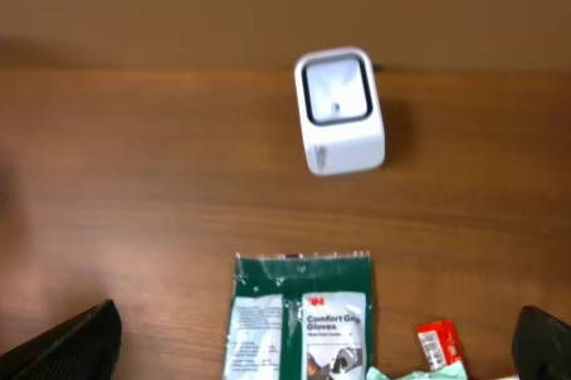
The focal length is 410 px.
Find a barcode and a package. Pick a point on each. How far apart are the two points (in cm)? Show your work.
Barcode: pixel (430, 345), depth ≈ 36.1 cm
Package: pixel (299, 341), depth ≈ 37.8 cm
Gap in the image plane ≈ 11.7 cm
Depth gap = 37.8 - 36.1 = 1.7 cm
Straight-line distance = sqrt(gap in the image plane^2 + depth gap^2) = sqrt(11.7^2 + 1.7^2) = 11.8 cm
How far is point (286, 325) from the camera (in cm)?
38.8
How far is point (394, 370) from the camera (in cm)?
36.0
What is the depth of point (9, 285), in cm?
45.0
